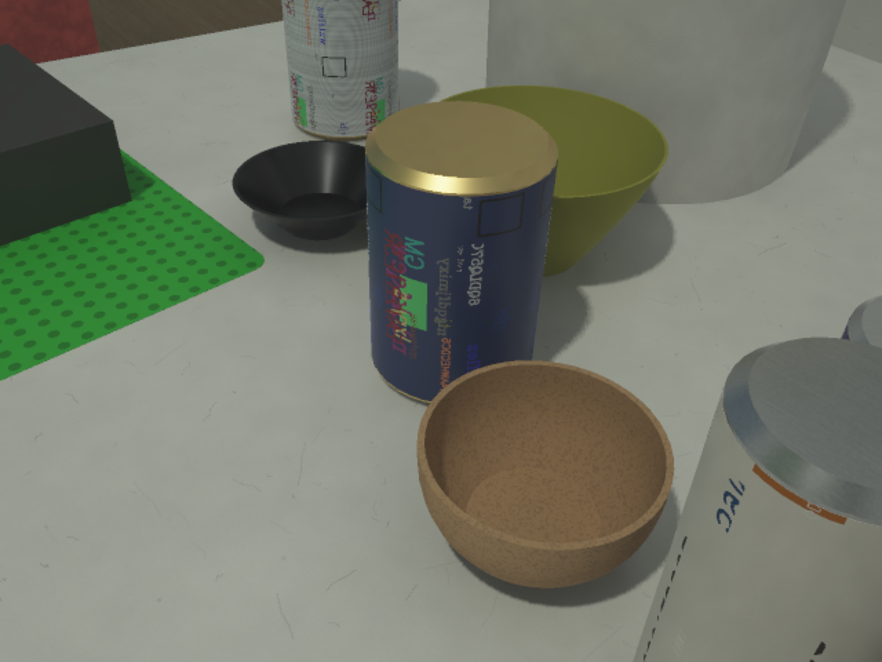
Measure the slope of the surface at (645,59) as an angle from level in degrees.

89

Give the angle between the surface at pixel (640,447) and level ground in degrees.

80

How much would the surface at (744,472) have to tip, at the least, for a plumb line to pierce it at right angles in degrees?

90

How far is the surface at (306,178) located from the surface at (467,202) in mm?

221

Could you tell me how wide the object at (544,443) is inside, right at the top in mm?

82

